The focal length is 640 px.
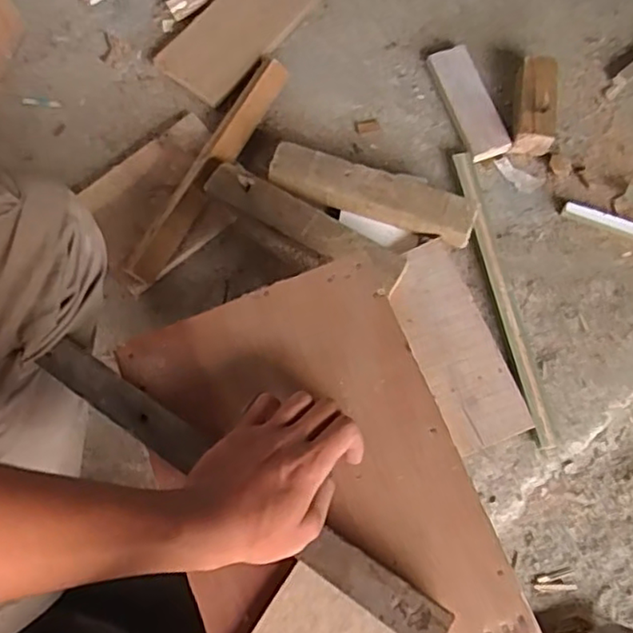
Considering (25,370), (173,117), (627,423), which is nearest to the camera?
(25,370)

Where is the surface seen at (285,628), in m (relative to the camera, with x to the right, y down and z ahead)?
(-0.022, 0.222, 0.454)

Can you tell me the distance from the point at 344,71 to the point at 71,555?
69.1cm

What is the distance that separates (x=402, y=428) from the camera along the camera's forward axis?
500 millimetres

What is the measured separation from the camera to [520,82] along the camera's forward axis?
2.556ft

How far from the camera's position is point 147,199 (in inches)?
30.08

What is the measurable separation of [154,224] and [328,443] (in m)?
0.414

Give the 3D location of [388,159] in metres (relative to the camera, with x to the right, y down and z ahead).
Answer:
(0.090, -0.197, 0.802)

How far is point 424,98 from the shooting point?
2.702 feet

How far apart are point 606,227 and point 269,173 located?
0.410 metres

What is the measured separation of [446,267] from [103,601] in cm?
49.4

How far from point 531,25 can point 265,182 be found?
0.442 metres

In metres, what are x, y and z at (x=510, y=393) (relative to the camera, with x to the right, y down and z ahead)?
(0.209, 0.083, 0.690)

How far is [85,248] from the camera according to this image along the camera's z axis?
1.614 ft

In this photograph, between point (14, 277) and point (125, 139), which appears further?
point (125, 139)

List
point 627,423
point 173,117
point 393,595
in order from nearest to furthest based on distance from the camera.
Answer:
point 393,595
point 627,423
point 173,117

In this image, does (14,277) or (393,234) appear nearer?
(14,277)

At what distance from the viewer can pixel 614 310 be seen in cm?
75.0

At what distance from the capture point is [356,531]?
476 mm

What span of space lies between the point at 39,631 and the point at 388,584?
350 mm

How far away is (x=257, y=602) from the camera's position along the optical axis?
0.462 m

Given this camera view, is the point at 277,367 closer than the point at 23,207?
No

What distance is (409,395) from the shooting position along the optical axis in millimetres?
508
